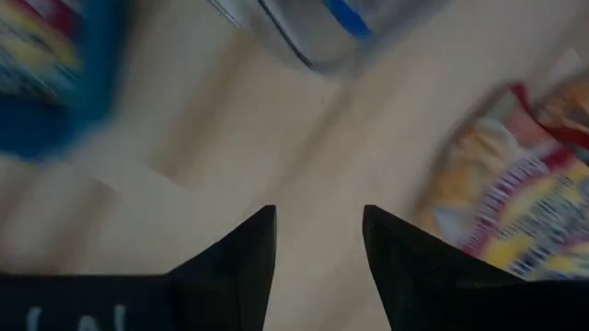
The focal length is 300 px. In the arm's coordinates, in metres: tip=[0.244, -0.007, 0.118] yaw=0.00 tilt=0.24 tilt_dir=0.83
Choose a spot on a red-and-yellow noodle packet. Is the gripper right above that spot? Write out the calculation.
Red-and-yellow noodle packet: at (503, 206)
Spot straight below the gripper: (284, 165)
Gap right in the picture: about 0.168 m
Gap up in the picture: about -0.032 m
Picture right, in the arm's axes = (cos(yaw), sin(yaw)) = (cos(0.00), sin(0.00)) = (1.000, 0.000)
Picture up, in the arm's axes = (-sin(yaw), cos(yaw)) = (0.000, 1.000)
Move = gap right * picture right + gap up * picture up = 0.168 * (1.000, 0.000) + (-0.032) * (0.000, 1.000) = (0.168, -0.032) m
New position = tip + move = (0.244, -0.007) + (0.168, -0.032) = (0.412, -0.039) m
Distance to move = sqrt(0.168^2 + (-0.032)^2) = 0.171 m
Lined up (within 0.02 m)? 0.171 >= 0.02, so no
